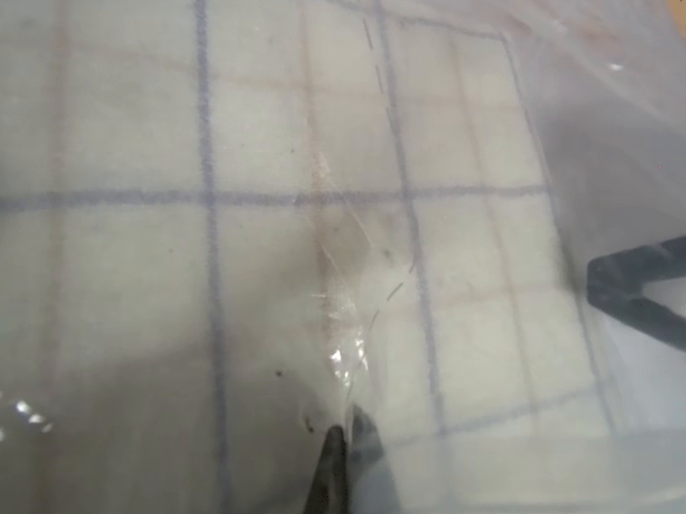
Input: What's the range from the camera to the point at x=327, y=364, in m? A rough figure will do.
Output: 0.11 m.
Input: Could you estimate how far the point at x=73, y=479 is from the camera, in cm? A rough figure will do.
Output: 8 cm.
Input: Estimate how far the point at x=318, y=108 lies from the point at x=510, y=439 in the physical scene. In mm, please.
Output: 111 mm.
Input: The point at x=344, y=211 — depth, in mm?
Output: 115 mm.
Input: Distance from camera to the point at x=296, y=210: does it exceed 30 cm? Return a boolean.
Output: False
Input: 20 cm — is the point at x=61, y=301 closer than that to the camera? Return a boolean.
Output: True
